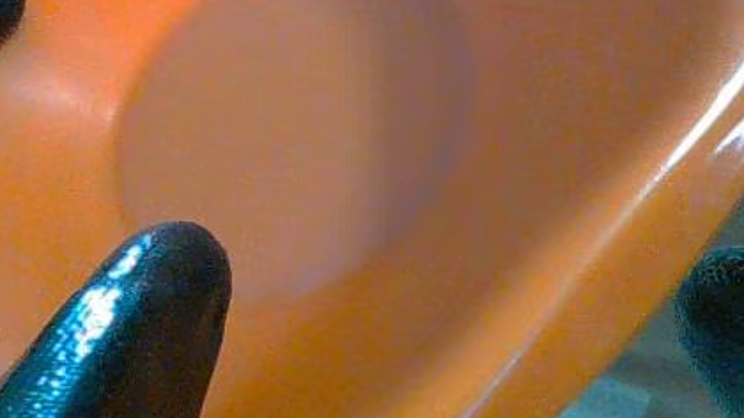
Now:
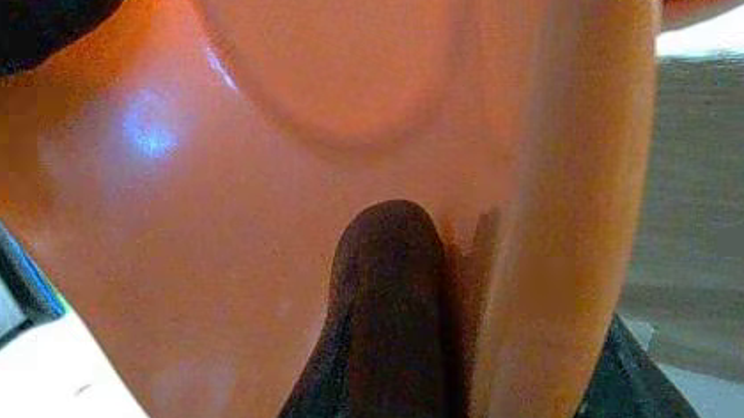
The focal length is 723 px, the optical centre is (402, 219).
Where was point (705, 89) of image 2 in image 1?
hidden
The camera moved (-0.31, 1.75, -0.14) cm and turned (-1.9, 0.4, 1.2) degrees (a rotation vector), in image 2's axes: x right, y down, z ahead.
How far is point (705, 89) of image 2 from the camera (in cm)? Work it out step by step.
Match in image 1: hidden, so can't triangulate
Depth by eye ≈ 29.9 cm
